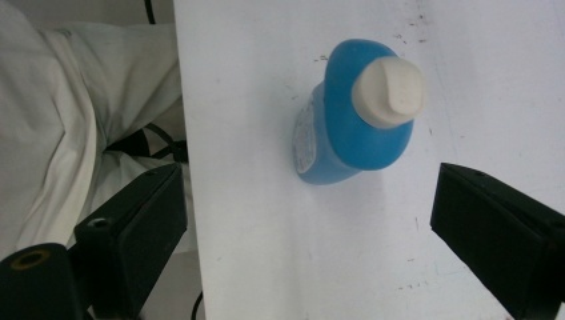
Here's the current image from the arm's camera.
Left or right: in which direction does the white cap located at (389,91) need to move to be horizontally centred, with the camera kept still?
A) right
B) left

B)

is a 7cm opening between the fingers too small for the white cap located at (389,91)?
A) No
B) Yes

A)

